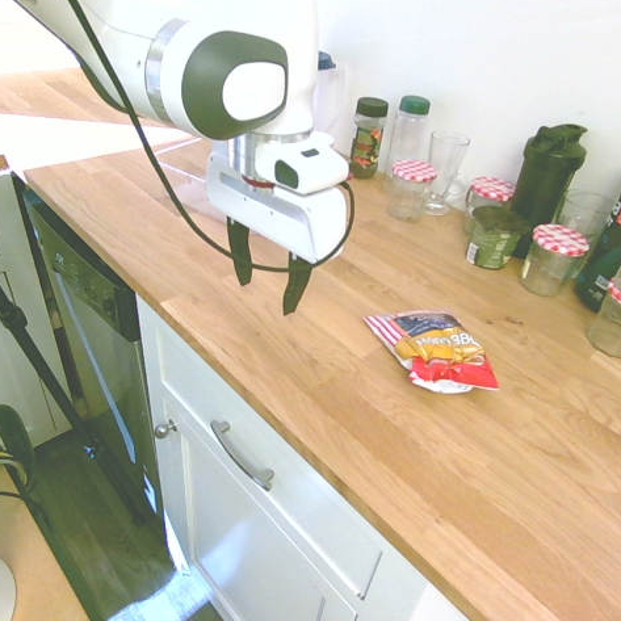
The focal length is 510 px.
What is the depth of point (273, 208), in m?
0.555
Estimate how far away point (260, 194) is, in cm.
56.6
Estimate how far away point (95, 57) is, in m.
0.437
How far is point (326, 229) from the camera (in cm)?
51.6
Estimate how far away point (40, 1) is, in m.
0.380
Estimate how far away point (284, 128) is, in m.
0.495
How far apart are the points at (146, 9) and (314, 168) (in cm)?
19.7
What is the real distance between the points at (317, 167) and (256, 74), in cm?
11.0
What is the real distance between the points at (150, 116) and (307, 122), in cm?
15.2
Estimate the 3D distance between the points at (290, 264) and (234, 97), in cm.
21.5
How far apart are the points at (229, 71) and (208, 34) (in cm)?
3.1
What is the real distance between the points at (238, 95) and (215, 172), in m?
0.203
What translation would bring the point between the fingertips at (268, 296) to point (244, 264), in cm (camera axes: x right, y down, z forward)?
-3.1, -4.1, 0.1
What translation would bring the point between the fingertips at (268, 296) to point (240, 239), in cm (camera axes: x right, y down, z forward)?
-3.2, -7.0, -2.3
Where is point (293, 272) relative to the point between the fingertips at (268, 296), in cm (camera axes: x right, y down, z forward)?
3.4, -2.6, -7.2
